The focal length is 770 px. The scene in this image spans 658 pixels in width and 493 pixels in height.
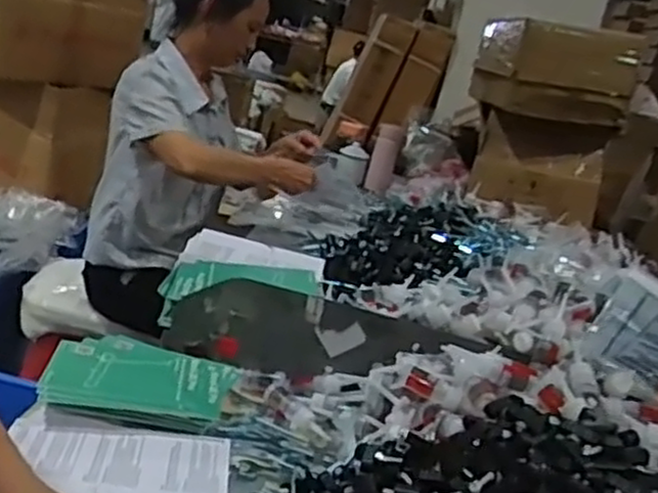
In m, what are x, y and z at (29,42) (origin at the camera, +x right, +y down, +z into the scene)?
(-0.876, -0.596, 2.205)

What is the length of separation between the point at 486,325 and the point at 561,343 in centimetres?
8.9

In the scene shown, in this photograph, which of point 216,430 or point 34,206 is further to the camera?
point 34,206

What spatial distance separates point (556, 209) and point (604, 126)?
22.5cm

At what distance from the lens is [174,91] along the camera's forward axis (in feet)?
4.95

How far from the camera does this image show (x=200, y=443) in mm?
813

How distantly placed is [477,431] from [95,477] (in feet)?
1.22

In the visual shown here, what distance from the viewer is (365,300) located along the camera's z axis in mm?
1149

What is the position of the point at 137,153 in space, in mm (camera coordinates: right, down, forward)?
(-378, -183, 1501)

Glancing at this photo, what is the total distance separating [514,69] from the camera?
1.87m

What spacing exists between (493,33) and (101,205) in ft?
3.97

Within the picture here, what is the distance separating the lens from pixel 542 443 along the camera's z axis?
0.71 m

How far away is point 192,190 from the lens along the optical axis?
1592mm

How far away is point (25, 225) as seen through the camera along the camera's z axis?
215.1 centimetres

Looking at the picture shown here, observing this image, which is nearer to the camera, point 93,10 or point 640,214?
point 640,214

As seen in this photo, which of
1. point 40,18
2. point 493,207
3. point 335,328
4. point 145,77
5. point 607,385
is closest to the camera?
point 607,385

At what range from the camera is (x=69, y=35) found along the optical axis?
7.648 feet

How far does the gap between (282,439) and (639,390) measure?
40.6 cm

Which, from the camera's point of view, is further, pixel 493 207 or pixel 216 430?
pixel 493 207

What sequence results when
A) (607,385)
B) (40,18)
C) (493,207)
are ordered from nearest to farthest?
1. (607,385)
2. (493,207)
3. (40,18)

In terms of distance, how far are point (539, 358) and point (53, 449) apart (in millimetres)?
551

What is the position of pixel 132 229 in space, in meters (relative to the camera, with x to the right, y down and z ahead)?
(-0.397, -0.034, 1.536)

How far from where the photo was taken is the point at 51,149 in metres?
2.33
